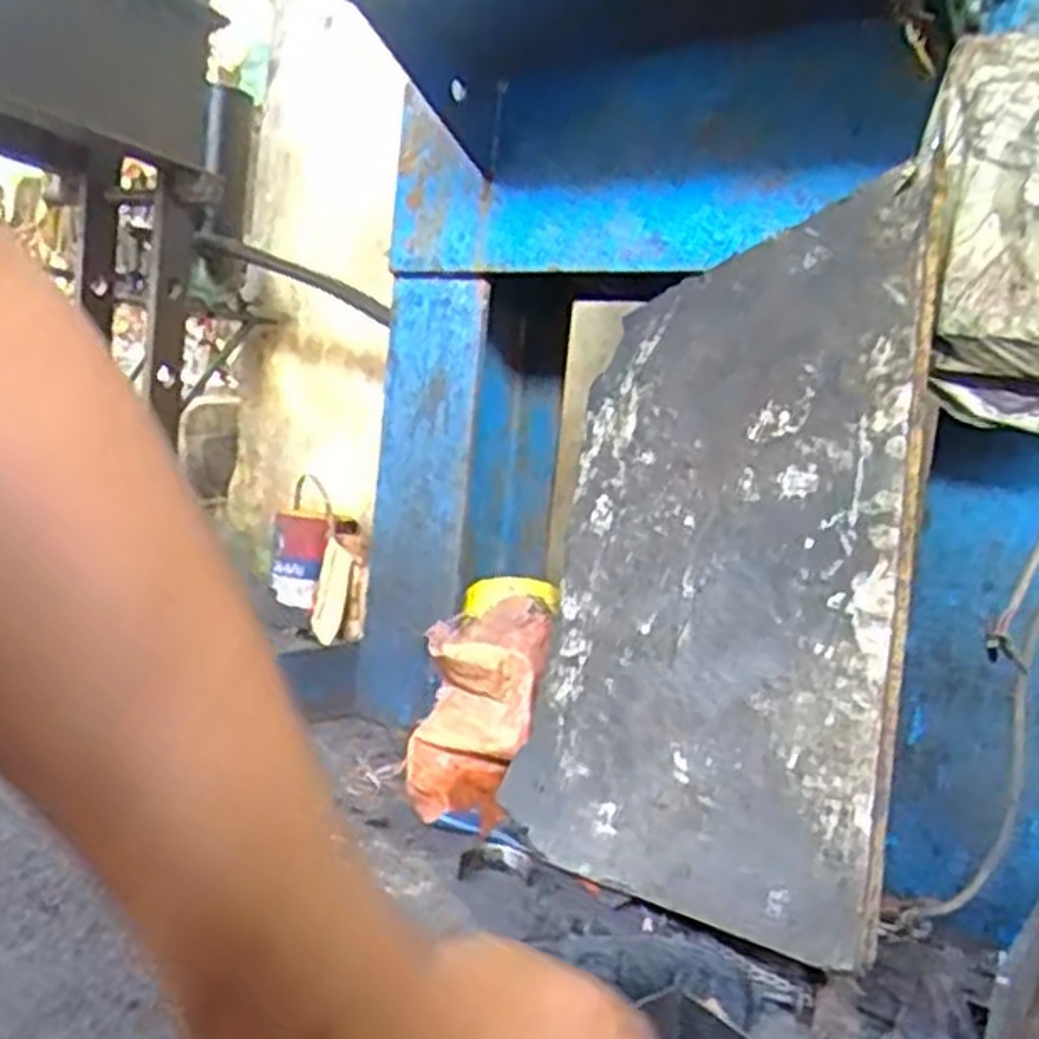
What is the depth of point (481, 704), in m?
1.247
